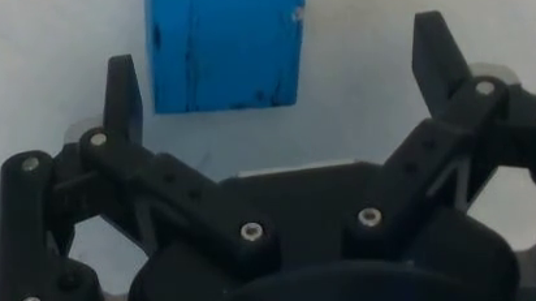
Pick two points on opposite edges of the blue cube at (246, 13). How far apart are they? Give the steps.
True span ≈ 5.0 cm
Endpoints: (146, 18), (303, 11)
Span in the image = sqrt((303 - 146)^2 + (18 - 11)^2) = 157 px
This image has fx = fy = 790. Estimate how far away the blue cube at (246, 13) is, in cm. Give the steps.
Depth = focal length * true span / span in the image = 790 * 5.0 / 157 = 25.2 cm
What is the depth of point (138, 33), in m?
0.30
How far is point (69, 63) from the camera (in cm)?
30.7
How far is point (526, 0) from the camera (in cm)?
30.8
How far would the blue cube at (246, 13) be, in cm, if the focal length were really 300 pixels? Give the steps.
Depth = focal length * true span / span in the image = 300 * 5.0 / 157 = 9.6 cm
